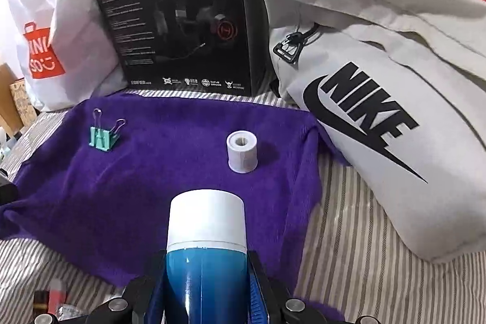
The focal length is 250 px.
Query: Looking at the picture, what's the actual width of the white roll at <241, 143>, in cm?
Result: 2.7
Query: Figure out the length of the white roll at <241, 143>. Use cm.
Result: 4.1
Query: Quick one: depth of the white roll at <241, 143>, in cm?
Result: 23.8
